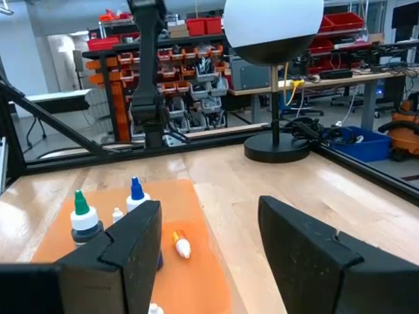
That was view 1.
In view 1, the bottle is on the left.
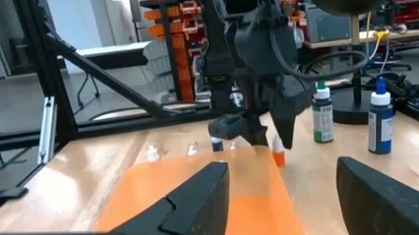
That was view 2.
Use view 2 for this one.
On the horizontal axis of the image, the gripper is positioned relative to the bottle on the left.
